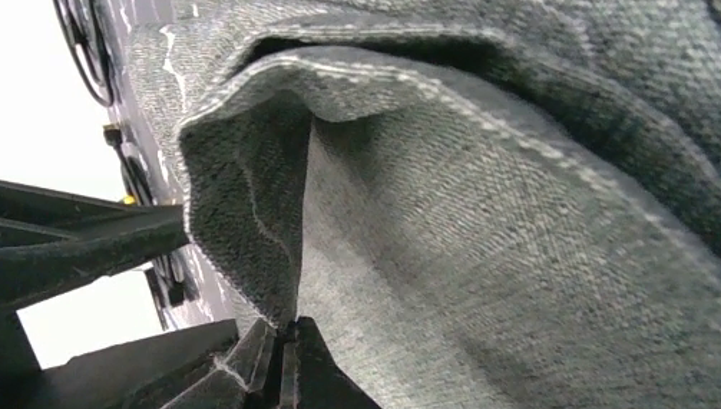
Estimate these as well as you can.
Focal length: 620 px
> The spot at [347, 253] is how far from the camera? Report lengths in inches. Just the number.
7.3
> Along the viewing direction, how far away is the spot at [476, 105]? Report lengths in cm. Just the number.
9.6
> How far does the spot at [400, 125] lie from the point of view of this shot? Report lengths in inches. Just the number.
5.2
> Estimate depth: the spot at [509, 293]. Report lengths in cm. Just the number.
12.1
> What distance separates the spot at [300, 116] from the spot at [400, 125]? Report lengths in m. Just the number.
0.023
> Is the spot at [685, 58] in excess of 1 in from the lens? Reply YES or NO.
YES
